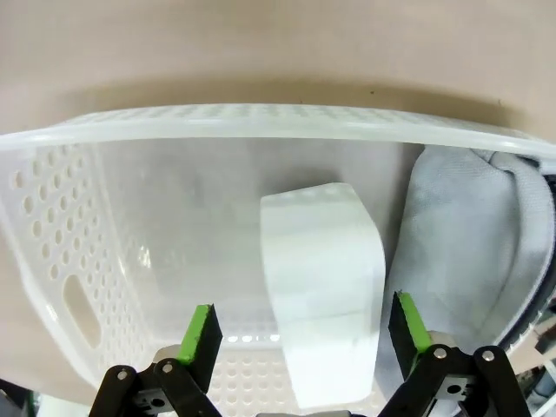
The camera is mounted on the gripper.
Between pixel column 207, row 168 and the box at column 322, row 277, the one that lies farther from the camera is pixel column 207, row 168.
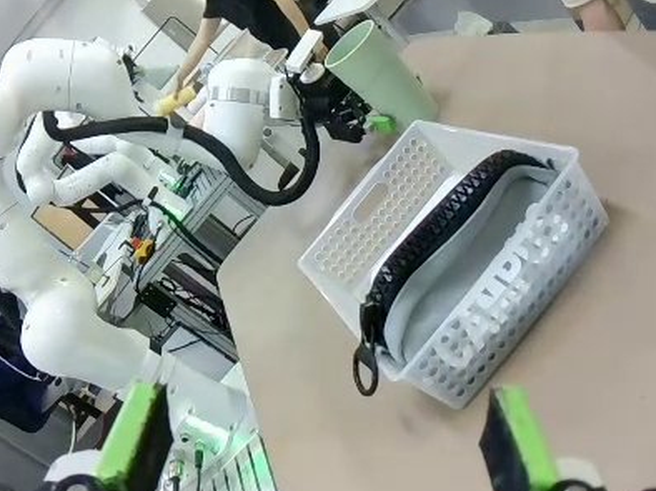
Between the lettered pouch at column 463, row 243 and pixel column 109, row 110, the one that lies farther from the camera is pixel column 109, row 110.
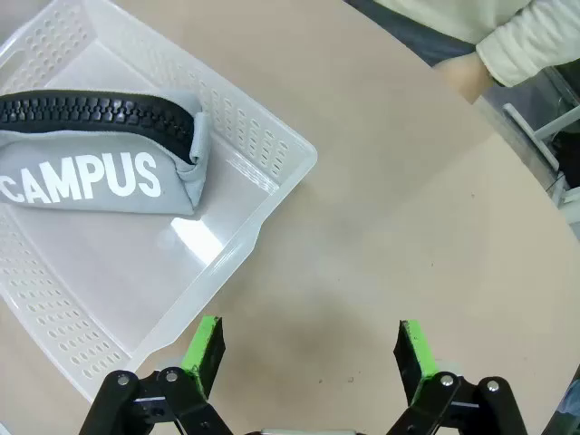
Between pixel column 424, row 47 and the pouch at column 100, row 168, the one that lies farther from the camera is pixel column 424, row 47.
